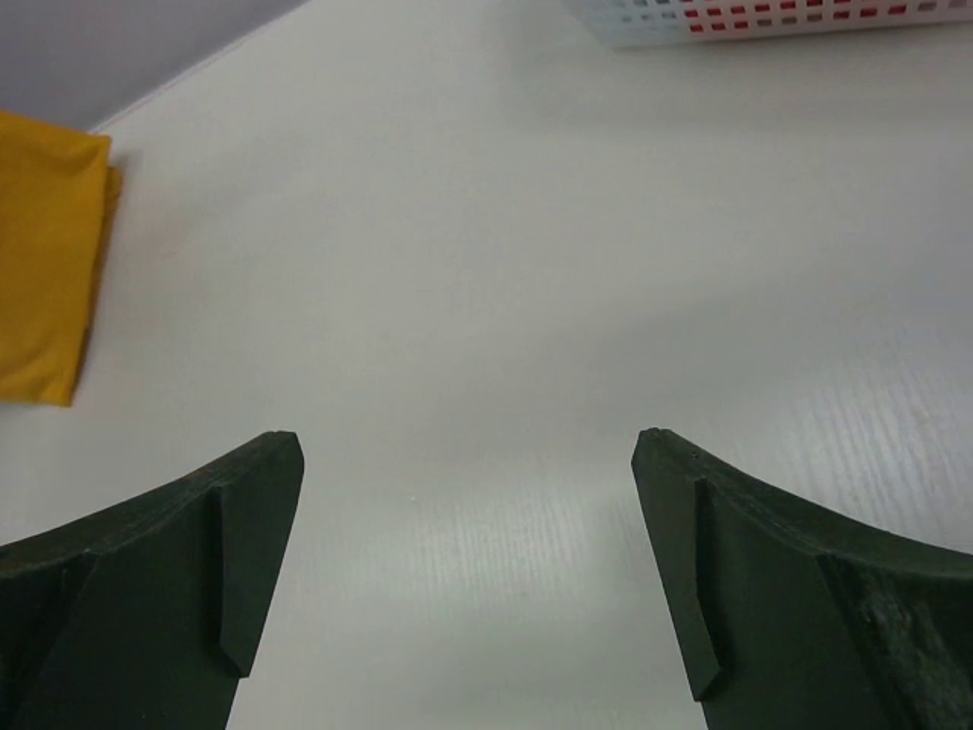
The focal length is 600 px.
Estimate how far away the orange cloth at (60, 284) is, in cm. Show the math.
Actual size ≈ 22.3 cm
Opposite edges: (60, 128), (60, 405)
Size in the image = 405 - 128 = 277 px
Depth = focal length × actual size / size in the image = 600 × 22.3 / 277 = 48.3 cm
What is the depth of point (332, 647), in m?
0.31
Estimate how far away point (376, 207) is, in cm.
38.0
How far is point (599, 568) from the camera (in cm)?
26.3
